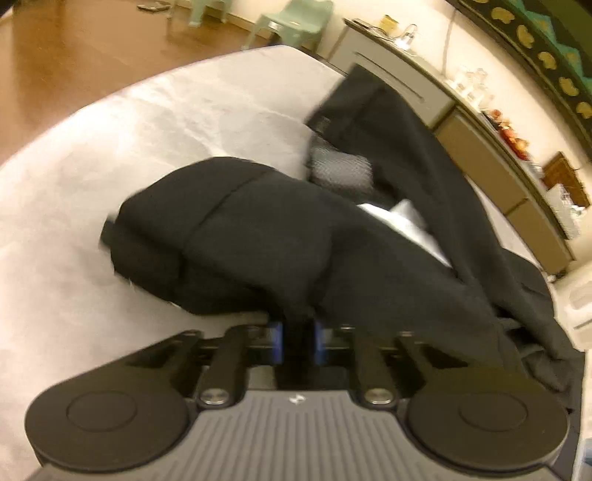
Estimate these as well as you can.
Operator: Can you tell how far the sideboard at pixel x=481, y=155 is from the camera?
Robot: about 107.4 cm
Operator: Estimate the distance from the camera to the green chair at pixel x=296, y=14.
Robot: about 120.4 cm
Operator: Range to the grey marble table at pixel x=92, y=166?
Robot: about 17.7 cm
